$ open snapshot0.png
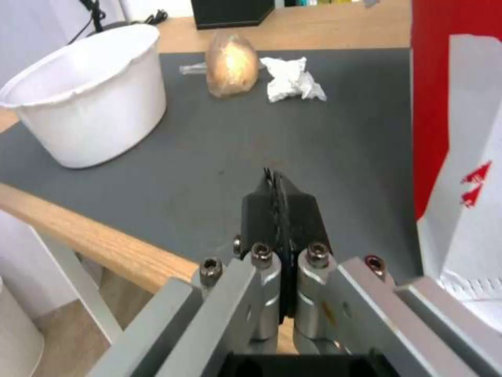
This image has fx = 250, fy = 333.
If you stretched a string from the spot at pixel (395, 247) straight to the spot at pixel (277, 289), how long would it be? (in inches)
6.7
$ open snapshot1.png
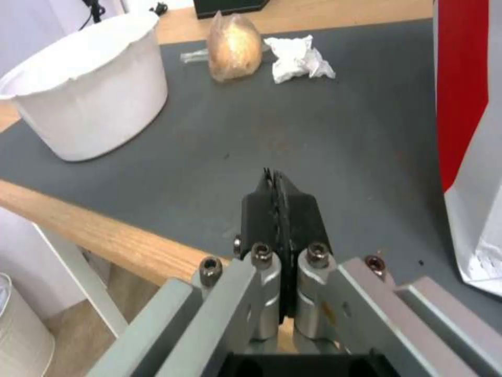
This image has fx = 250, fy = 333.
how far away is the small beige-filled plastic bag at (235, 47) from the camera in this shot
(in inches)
15.9
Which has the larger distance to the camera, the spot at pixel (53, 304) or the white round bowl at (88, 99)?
spot at pixel (53, 304)
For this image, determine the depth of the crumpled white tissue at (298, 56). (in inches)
14.3
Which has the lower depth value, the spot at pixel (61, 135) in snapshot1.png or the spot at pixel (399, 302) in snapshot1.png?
spot at pixel (399, 302) in snapshot1.png
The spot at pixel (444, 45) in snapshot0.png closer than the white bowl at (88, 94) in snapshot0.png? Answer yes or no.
yes
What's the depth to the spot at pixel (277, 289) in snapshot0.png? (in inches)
3.5
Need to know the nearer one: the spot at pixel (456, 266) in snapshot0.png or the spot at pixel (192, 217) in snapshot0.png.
spot at pixel (456, 266) in snapshot0.png
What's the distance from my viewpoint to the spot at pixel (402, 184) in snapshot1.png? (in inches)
8.8
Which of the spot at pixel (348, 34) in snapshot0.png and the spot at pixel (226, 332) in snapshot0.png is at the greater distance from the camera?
spot at pixel (348, 34) in snapshot0.png
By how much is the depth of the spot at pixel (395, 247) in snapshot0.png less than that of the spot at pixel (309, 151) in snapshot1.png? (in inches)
2.4
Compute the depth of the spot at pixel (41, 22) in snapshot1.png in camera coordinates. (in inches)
38.5
